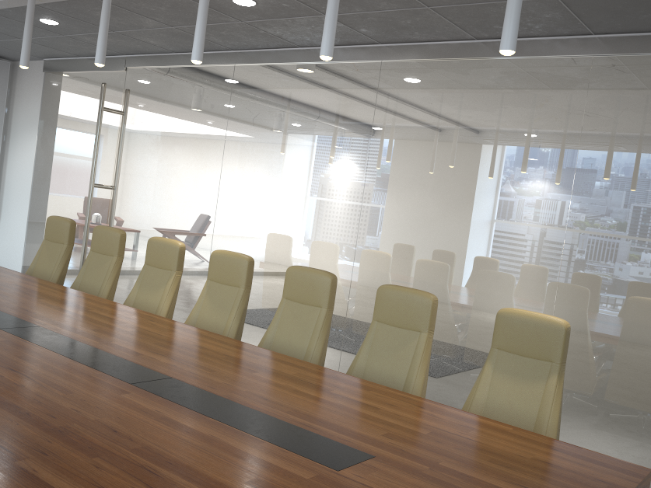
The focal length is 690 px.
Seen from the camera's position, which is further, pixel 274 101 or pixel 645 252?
pixel 274 101

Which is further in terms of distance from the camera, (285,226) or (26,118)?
(26,118)

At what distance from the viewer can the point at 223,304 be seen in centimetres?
537

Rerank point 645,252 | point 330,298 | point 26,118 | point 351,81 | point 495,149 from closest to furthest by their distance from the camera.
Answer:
point 330,298 < point 645,252 < point 495,149 < point 351,81 < point 26,118

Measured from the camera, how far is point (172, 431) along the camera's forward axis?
270 cm

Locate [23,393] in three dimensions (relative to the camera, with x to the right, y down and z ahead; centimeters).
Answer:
(-128, 63, 289)

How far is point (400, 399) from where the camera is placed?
368 centimetres

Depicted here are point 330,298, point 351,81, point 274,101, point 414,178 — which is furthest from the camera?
point 274,101

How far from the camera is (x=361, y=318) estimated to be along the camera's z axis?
678 cm

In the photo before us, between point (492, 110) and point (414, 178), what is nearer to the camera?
point (492, 110)

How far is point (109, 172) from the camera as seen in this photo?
9.23m

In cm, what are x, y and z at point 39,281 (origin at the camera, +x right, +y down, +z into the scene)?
(-245, 32, 584)

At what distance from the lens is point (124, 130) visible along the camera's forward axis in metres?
9.07

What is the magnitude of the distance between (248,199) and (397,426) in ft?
16.0

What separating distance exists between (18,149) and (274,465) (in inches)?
380

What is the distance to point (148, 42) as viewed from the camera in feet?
26.4

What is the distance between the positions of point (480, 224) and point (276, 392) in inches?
126

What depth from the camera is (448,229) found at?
6264mm

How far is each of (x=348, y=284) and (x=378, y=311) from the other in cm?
229

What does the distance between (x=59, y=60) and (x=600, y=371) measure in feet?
27.6

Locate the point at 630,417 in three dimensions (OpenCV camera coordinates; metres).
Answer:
(2.32, 1.32, 5.32)

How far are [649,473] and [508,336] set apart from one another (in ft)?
4.03

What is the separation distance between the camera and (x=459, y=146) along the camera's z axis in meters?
6.23
